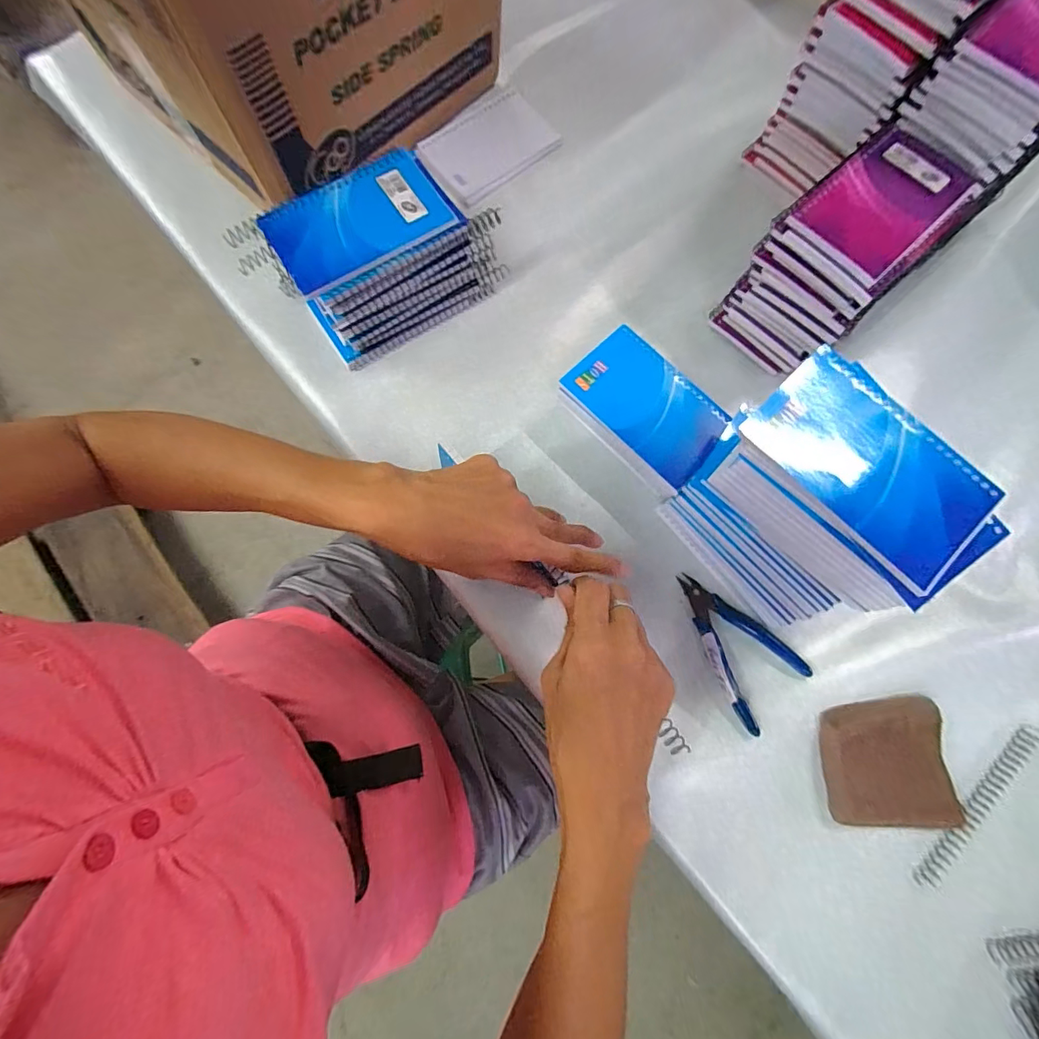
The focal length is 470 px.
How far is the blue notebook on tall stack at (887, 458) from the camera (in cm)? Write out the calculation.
Endpoints: (780, 387), (966, 550)
True size ≈ 14.2 cm
Size in the image = √((966 − 780)² + (550 − 387)²) = 247 px
Distance from the camera = focal length × true size ÷ size in the image = 470 × 14.2 ÷ 247 = 27.0 cm
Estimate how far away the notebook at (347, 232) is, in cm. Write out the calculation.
Endpoints: (277, 259), (435, 182)
True size ≈ 13.5 cm
Size in the image = √((435 − 277)² + (259 − 182)²) = 176 px
Distance from the camera = focal length × true size ÷ size in the image = 470 × 13.5 ÷ 176 = 36.1 cm
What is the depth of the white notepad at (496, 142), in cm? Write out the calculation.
Endpoints: (437, 183), (536, 110)
True size ≈ 12.8 cm
Size in the image = √((536 − 437)² + (183 − 110)²) = 123 px
Distance from the camera = focal length × true size ÷ size in the image = 470 × 12.8 ÷ 123 = 48.9 cm
